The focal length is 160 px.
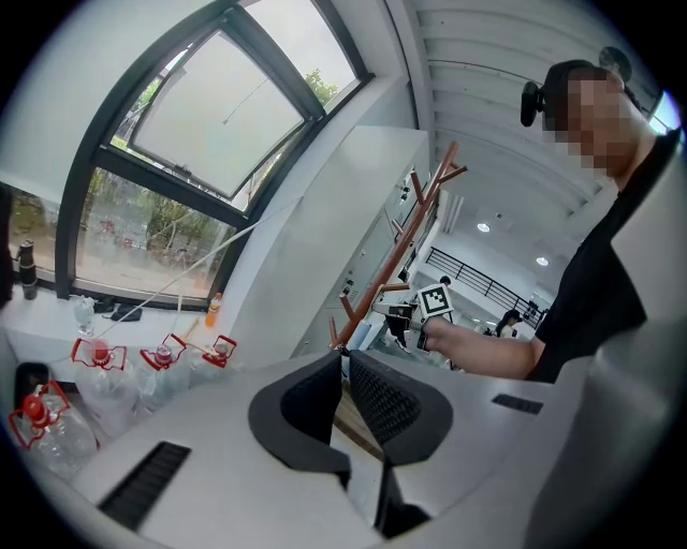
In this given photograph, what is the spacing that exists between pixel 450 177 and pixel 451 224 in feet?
23.551

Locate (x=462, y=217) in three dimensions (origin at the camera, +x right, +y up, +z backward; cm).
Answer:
(479.8, 231.9, -568.3)

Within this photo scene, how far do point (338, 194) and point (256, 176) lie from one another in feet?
2.398

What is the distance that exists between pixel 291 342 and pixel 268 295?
0.847 feet

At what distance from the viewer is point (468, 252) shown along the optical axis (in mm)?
5916

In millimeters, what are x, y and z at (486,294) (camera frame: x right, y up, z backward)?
(5754, -880, -5386)

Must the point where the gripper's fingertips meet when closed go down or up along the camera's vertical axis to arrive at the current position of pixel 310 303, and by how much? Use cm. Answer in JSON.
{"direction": "down", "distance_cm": 7.0}

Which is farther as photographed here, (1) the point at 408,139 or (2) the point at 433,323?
(1) the point at 408,139

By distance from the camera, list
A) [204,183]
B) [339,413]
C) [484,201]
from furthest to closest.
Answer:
[484,201], [339,413], [204,183]

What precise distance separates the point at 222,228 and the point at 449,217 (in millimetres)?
7257

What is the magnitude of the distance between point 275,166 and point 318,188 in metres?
0.386

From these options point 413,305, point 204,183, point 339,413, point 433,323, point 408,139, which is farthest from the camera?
point 339,413

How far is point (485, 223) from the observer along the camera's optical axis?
197.06 inches

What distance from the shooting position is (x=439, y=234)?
6.607 meters

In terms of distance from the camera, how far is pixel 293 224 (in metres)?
0.764

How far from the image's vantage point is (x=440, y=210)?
5.608 m

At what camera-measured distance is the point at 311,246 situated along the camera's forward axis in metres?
0.684

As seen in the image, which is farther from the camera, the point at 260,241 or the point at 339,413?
the point at 339,413

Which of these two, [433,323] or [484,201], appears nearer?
[433,323]

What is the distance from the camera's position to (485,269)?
5.496 meters

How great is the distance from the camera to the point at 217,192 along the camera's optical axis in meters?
0.883

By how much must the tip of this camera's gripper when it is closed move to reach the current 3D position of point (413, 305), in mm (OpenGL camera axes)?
(157, -25, -264)

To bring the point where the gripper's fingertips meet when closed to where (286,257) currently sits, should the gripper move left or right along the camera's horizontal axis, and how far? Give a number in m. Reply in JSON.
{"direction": "left", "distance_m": 0.292}

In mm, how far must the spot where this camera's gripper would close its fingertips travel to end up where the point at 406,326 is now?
327

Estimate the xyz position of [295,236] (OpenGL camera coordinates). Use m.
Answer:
(-0.240, 0.174, -0.740)

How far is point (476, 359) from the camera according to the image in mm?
267

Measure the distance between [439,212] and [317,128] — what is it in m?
6.477
